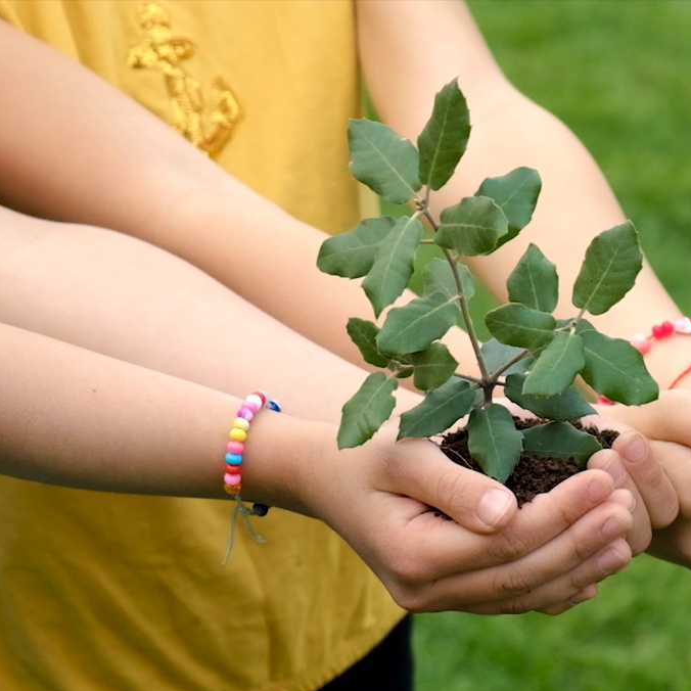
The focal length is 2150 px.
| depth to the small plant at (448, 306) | 89.4cm. |
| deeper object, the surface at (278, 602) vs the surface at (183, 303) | The surface at (278, 602). |
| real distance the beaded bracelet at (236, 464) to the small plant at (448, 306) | 12.3cm. |
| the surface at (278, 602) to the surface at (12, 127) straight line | 30.5cm. |
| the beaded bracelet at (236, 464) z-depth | 93.4cm. |
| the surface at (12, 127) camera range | 104.8cm. |
